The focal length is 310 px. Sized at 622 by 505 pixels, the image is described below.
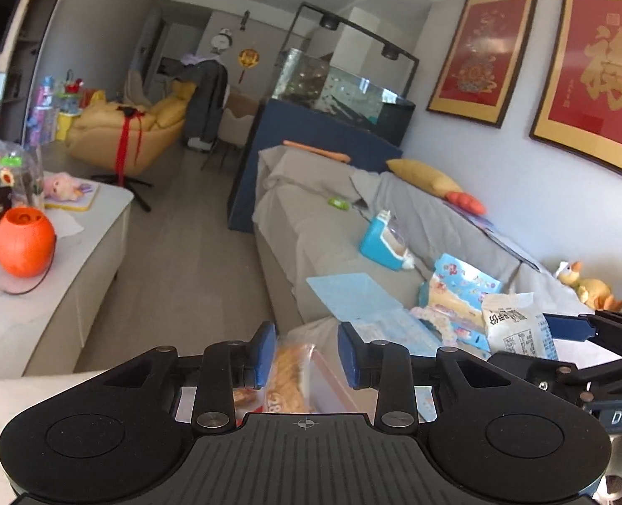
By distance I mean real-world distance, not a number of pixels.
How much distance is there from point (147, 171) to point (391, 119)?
6.779 ft

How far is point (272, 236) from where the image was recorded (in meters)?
1.478

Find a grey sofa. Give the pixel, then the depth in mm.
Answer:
(325, 237), 1190 mm

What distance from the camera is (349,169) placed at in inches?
72.41

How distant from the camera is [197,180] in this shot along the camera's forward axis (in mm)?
2719

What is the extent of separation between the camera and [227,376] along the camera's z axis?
79 mm

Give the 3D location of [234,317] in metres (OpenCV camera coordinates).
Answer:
(-0.325, 0.277, 1.280)

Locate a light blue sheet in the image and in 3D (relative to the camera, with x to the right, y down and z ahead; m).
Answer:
(350,295), at (0.110, 0.120, 0.864)

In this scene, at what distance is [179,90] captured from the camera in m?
1.644

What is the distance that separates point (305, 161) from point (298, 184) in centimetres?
14.9

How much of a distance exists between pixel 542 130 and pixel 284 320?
142.0 cm

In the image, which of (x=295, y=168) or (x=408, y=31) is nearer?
(x=295, y=168)

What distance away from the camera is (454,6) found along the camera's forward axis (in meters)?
1.652

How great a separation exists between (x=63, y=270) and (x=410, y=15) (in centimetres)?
337.9

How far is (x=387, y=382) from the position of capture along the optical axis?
78 mm

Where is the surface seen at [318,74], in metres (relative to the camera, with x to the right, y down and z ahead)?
(0.054, -1.156, 1.804)

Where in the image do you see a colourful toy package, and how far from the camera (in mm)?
(459, 291), 1037 mm

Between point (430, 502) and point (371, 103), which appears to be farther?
point (371, 103)

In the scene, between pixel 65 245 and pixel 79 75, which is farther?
pixel 79 75

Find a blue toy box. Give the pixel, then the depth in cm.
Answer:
(383, 241), 108.7 cm

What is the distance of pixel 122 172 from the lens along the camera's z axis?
5.039 ft
